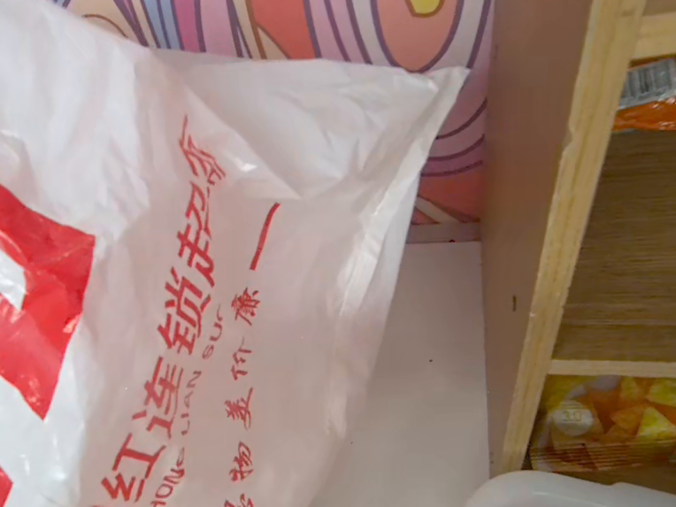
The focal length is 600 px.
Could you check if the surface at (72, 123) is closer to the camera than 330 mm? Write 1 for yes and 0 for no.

1

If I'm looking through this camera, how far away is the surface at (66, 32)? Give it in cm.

Around 14.2 cm.

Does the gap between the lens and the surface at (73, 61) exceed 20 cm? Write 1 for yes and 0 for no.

0

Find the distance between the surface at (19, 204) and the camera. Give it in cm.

Around 12.3 cm.

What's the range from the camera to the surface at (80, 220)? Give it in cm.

13.0 cm or so.

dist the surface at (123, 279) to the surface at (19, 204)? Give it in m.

Looks like 0.028 m.

